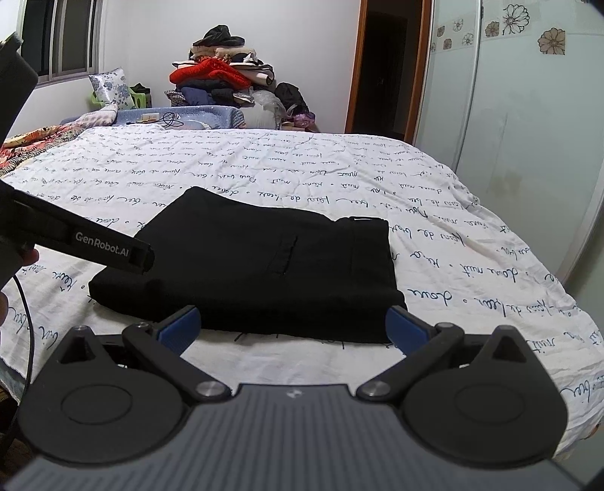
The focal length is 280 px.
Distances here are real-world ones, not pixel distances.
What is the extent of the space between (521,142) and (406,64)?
400.3cm

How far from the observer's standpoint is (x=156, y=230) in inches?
11.61

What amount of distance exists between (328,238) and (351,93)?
2.81 m

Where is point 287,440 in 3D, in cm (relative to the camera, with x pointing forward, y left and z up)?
(4.3, 0.2, -3.7)

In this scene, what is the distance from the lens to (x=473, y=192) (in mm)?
897

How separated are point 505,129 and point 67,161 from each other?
52.15 inches

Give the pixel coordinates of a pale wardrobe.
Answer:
(529, 113)

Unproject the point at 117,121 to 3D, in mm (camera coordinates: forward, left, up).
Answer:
(1408, 1133, 759)

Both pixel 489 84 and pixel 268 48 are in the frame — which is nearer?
pixel 489 84

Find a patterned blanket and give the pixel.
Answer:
[34, 140]

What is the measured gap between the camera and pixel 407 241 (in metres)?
0.35

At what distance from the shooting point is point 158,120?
1295mm

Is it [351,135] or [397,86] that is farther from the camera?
[397,86]

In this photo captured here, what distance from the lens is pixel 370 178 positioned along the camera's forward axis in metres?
0.53

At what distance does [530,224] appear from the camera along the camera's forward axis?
1.854ft

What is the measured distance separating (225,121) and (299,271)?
1.35 meters

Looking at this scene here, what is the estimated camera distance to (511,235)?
37.0 cm

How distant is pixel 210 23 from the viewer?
2226 mm
